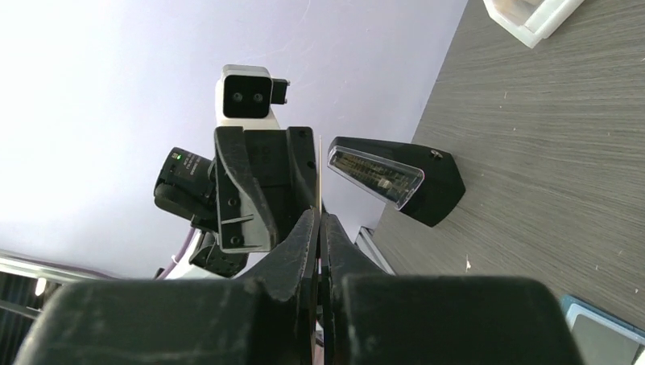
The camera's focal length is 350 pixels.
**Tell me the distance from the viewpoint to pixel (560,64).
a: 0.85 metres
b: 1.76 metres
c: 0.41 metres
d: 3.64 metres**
c: 0.41 metres

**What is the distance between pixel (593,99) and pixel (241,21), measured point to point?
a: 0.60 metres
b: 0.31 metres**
a: 0.60 metres

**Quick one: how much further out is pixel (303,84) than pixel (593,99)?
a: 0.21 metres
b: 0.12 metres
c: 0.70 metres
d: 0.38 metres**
d: 0.38 metres

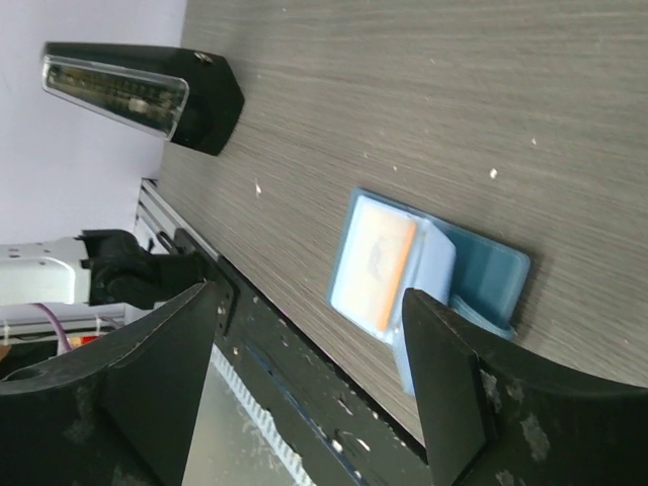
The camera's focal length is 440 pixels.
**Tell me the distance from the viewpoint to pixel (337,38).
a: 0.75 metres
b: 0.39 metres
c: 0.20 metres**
b: 0.39 metres

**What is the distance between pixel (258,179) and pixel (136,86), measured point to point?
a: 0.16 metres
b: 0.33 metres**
a: 0.16 metres

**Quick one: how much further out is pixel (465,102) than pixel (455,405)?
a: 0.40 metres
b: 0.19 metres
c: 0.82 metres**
b: 0.19 metres

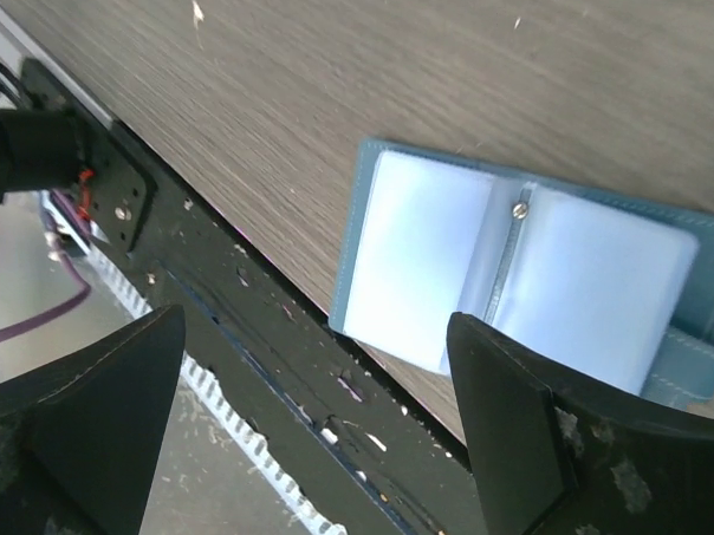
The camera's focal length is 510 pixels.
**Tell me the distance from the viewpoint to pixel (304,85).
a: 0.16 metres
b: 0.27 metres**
b: 0.27 metres

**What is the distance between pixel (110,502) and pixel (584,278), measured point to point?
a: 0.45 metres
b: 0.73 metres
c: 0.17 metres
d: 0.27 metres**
c: 0.17 metres

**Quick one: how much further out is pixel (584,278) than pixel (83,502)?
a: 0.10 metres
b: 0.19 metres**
a: 0.10 metres

